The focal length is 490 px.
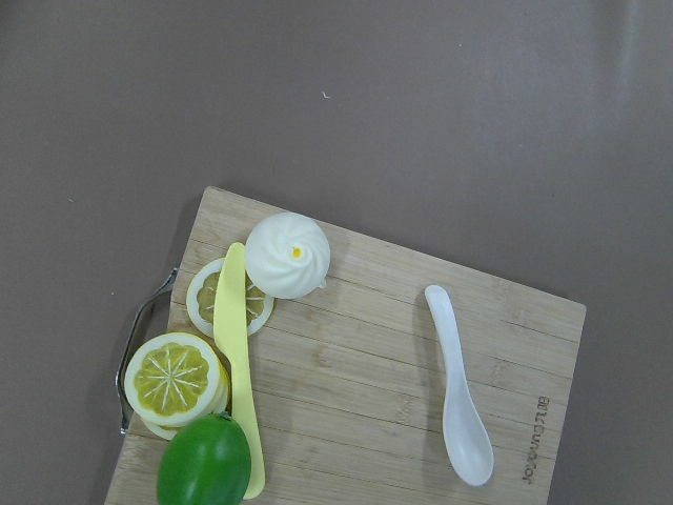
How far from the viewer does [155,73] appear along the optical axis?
357 millimetres

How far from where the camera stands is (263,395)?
1.135ft

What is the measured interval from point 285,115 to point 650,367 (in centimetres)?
39.5

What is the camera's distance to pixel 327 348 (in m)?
0.360

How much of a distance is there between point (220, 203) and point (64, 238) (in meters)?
0.107

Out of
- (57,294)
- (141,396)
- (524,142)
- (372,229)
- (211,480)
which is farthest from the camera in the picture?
(524,142)

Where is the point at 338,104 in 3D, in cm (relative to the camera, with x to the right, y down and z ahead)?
(0.1, -12.0, 39.1)

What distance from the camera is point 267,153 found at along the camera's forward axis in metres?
0.374

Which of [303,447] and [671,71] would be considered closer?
[303,447]

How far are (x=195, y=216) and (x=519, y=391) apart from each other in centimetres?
29.2

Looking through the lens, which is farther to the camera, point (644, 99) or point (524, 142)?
point (644, 99)

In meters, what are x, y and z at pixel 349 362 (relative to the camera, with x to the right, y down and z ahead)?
(0.009, 0.080, 0.364)

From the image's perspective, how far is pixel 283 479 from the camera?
1.134 feet

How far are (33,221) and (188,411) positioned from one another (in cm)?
16.6

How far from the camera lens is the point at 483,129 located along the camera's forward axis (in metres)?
0.422

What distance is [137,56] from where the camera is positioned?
1.165ft

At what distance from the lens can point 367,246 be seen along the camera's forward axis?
374 mm

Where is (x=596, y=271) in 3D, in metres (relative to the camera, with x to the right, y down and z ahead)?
(0.234, 0.015, 0.440)

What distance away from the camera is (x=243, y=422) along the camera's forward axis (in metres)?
0.331

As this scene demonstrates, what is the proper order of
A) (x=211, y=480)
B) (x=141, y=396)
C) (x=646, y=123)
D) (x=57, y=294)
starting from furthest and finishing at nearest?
1. (x=646, y=123)
2. (x=57, y=294)
3. (x=141, y=396)
4. (x=211, y=480)

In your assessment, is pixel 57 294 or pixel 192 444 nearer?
pixel 192 444

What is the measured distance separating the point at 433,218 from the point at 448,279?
0.053m

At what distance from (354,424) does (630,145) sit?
0.362 meters
